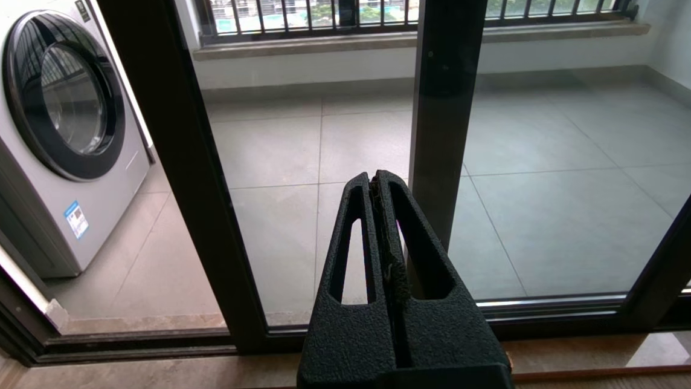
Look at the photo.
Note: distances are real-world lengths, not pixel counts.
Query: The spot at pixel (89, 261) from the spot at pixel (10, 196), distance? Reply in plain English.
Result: Approximately 28.8 centimetres.
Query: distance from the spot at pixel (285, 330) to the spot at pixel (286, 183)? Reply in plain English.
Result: 70.9 centimetres
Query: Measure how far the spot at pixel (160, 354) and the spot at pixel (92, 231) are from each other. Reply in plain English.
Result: It's about 47.5 centimetres.
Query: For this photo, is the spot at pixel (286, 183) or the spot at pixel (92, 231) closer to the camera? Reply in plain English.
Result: The closer one is the spot at pixel (92, 231).
